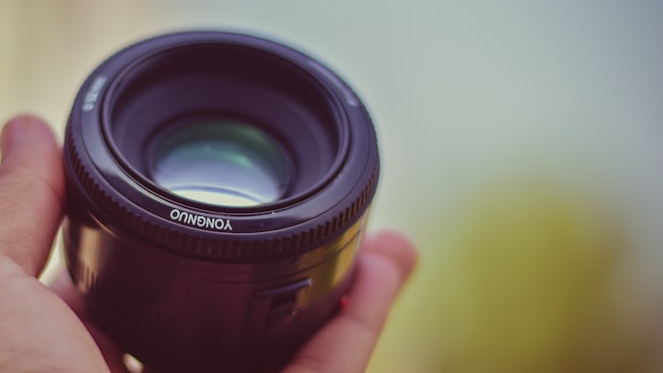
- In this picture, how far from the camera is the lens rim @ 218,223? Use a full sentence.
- Along the camera's viewing axis, the lens rim @ 218,223 is 28.9 cm out.
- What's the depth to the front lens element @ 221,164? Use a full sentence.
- In this image, the depth of the front lens element @ 221,164 is roughly 33.4 cm.
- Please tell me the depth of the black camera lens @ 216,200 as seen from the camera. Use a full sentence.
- From the lens, the black camera lens @ 216,200 is about 31.8 cm away.
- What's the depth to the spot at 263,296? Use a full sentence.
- The range from the camera to the spot at 263,296 is 29.5 cm.
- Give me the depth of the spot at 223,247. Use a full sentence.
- Looking through the camera, the spot at 223,247 is about 28.8 cm away.
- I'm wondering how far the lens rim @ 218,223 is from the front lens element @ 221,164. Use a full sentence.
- The vector from the front lens element @ 221,164 to the lens rim @ 218,223 has a length of 4.7 cm.
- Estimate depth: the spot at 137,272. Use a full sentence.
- The spot at 137,272 is at a depth of 29.6 cm.
